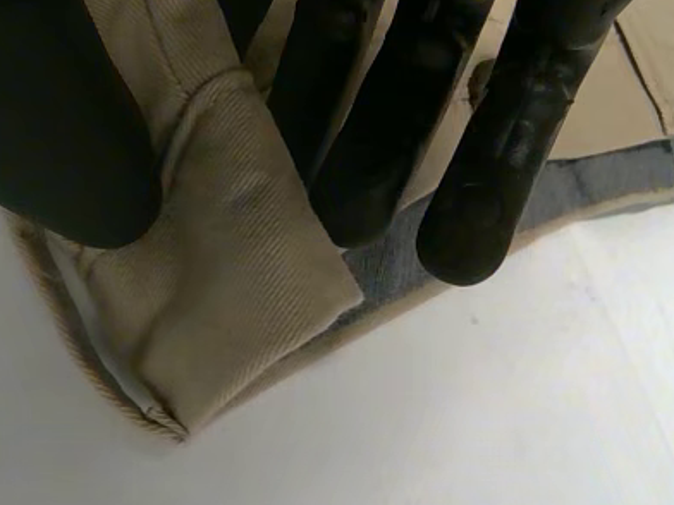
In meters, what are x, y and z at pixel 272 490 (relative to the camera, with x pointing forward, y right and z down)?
(0.140, -0.014, 0.050)

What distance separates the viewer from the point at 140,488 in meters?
0.13

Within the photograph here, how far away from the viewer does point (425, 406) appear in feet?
0.55

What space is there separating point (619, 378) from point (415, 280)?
0.08 meters

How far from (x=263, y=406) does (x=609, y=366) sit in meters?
0.11

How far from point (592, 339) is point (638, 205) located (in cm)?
6.2

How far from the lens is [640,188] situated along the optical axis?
0.24m

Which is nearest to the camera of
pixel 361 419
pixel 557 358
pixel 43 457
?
pixel 43 457

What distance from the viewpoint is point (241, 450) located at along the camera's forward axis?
0.457ft

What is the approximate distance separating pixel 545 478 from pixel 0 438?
0.440 feet

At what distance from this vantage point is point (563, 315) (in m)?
0.20

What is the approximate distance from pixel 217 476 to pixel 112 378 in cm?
3.0

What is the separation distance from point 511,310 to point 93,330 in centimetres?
11.5

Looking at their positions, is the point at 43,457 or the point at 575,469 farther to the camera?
the point at 575,469

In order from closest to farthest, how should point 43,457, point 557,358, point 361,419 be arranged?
1. point 43,457
2. point 361,419
3. point 557,358

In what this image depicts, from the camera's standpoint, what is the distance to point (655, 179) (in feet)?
0.82

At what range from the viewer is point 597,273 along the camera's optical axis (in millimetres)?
220

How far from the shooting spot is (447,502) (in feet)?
0.53

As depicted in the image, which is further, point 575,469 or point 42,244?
point 575,469

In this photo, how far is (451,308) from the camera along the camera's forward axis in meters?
0.18

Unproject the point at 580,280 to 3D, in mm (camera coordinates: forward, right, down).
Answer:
(214, 72, 9)

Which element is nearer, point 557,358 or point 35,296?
point 35,296

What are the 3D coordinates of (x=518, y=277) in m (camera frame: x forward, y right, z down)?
(0.199, 0.051, 0.007)
